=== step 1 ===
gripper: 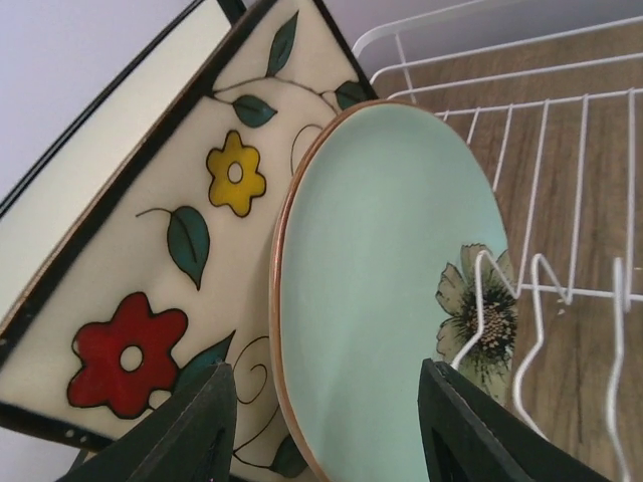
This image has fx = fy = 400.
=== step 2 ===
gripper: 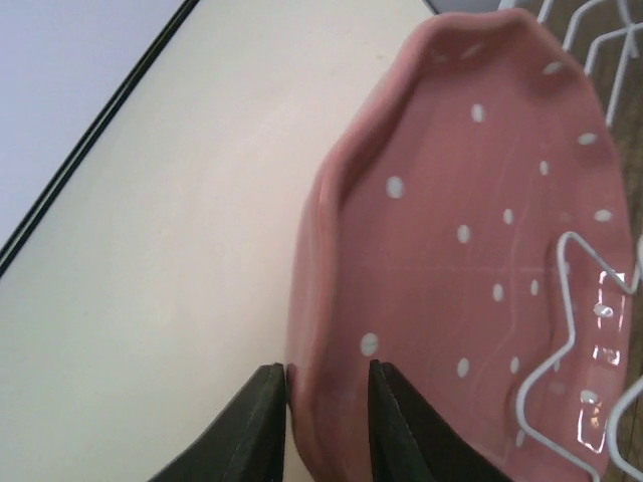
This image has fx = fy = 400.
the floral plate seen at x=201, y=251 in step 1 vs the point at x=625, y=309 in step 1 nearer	floral plate seen at x=201, y=251 in step 1
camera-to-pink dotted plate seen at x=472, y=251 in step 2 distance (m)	0.130
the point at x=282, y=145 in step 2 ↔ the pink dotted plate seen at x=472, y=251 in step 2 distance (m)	0.071
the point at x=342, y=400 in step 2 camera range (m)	0.094
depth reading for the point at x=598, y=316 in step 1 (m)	0.254
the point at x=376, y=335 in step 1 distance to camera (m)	0.175
